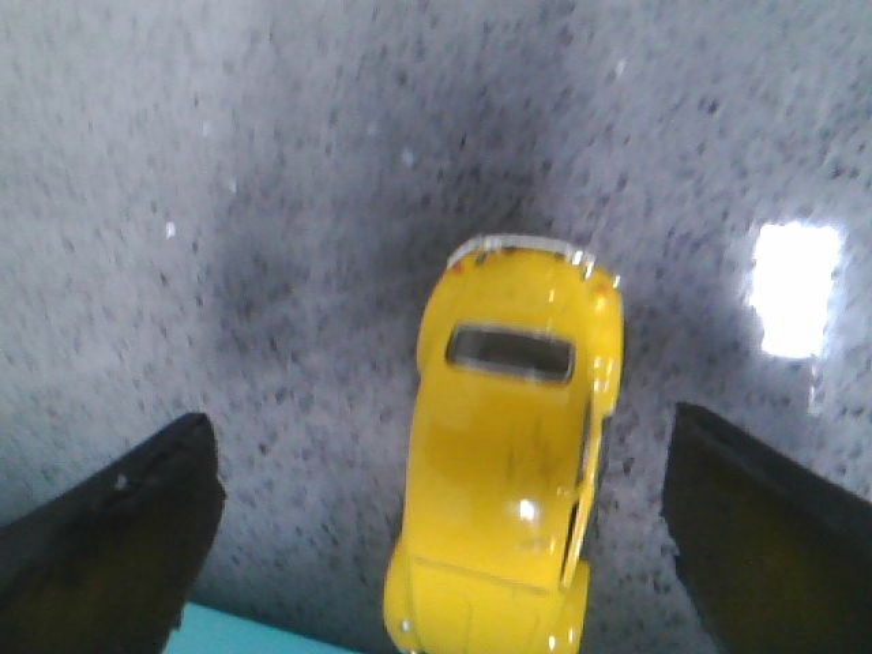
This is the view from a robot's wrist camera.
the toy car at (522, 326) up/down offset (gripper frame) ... 2.4 centimeters up
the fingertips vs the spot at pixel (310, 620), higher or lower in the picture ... higher
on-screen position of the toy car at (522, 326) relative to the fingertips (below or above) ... above
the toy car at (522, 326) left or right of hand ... right
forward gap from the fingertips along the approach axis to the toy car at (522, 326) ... 1.6 centimeters
